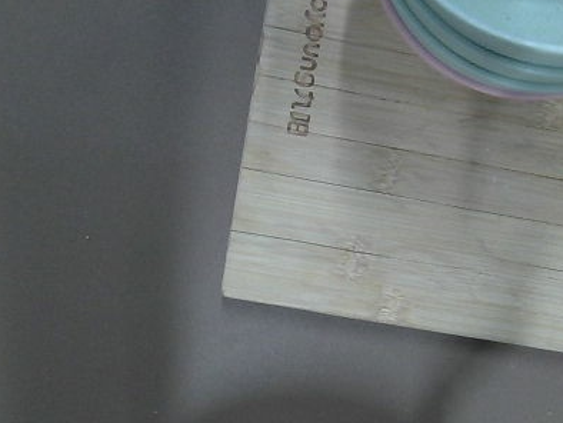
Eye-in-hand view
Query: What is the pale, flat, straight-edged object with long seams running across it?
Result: It looks like a cutting board.
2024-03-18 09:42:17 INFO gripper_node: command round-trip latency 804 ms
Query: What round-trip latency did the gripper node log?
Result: The gripper node logged a round-trip latency of 804 ms.
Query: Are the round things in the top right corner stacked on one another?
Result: Yes, they are stacked.
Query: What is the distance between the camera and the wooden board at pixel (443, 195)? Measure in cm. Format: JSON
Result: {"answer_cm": 32.1}
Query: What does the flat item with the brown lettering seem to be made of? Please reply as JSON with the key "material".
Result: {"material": "bamboo"}
